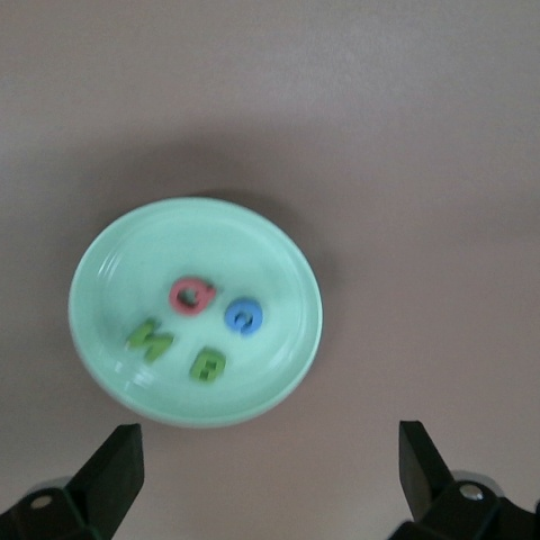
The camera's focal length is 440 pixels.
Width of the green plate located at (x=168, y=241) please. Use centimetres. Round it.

roughly 20 cm

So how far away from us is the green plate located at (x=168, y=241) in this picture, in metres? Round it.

Roughly 0.35 m from the viewpoint.

